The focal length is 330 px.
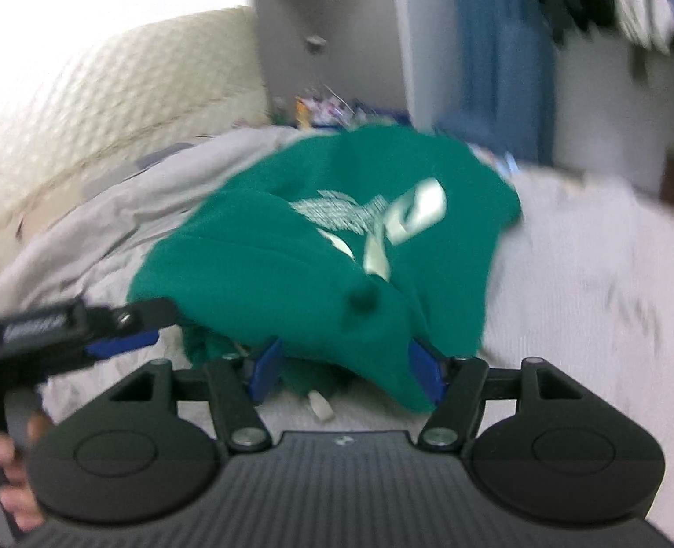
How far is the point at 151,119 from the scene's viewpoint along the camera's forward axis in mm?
822

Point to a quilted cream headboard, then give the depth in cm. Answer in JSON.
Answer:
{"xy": [99, 101], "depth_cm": 67.0}

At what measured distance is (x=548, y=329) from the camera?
270mm

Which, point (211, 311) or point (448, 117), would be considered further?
point (448, 117)

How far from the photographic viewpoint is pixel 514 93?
41.93 inches

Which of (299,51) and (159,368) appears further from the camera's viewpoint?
(299,51)

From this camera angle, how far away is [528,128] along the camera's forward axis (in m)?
1.22

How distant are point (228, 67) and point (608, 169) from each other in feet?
7.40

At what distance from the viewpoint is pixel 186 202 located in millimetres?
637

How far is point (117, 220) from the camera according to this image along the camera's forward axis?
54.3 cm

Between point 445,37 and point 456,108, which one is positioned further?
point 456,108

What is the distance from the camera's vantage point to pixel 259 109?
114.3 centimetres

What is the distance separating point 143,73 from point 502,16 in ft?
6.21

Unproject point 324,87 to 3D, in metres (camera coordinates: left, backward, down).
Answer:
(0.062, -1.400, -0.904)

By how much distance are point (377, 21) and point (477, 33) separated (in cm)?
87.1

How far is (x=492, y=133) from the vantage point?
4.278 feet

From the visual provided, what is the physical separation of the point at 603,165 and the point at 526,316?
6.997 ft

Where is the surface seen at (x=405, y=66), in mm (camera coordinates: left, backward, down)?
(-286, -1158, -878)
